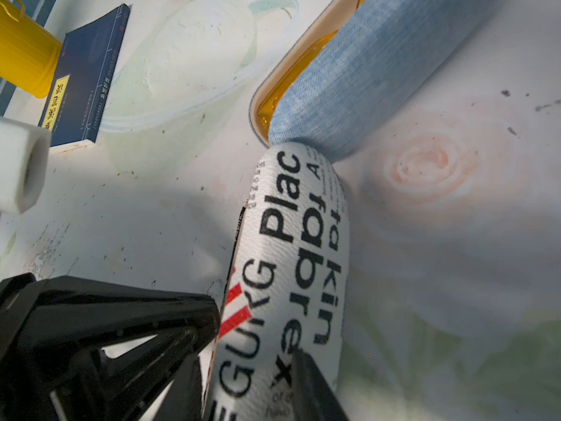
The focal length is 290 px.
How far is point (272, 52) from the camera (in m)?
0.235
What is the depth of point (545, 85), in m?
0.138
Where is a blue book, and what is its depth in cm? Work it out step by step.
Location: (83, 77)
Endpoints: (62, 150), (97, 19)
Size in the image = √((97 - 62)² + (150 - 19)²) = 136 px
Actual size ≈ 18.8 cm
Depth = focal length · actual size / size in the image = 290 · 18.8 / 136 = 40.1 cm
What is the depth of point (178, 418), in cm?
6.8
